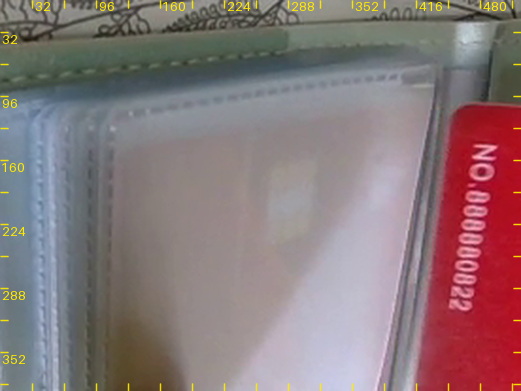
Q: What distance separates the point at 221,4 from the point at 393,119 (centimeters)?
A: 3
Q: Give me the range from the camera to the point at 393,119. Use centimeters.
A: 11
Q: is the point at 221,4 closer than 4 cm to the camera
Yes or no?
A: No
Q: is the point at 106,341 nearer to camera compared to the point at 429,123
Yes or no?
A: Yes
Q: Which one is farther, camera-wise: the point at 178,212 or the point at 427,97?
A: point at 427,97
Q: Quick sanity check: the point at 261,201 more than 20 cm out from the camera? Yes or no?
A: No
